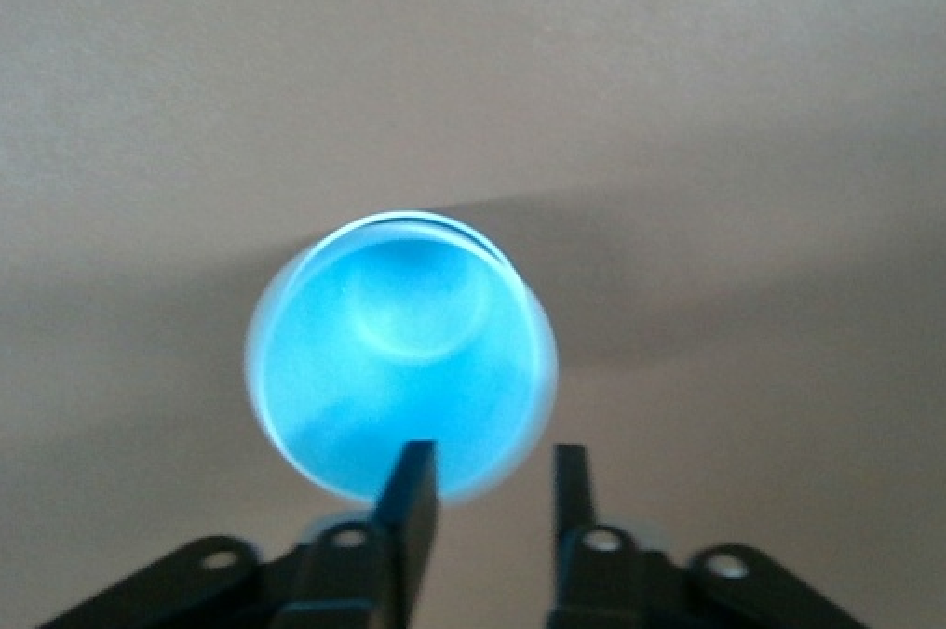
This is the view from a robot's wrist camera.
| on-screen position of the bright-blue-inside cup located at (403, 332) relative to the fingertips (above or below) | Above. |
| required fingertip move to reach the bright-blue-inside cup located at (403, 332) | 4.2 cm left; 1.7 cm up; 11.4 cm forward. |
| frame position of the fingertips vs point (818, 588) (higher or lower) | Higher. |
